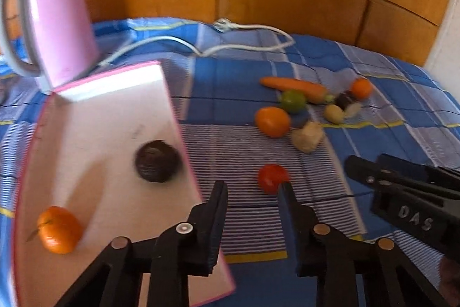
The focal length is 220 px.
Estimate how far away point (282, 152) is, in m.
0.237
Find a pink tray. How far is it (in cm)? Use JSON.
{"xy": [93, 125], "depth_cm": 22.2}
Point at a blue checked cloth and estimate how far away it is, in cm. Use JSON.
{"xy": [412, 120], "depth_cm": 32.4}
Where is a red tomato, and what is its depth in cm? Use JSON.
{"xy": [271, 176], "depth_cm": 18.7}
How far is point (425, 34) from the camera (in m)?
0.528
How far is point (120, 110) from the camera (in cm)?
24.5
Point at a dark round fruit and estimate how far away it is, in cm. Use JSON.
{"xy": [158, 160], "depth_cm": 17.5}
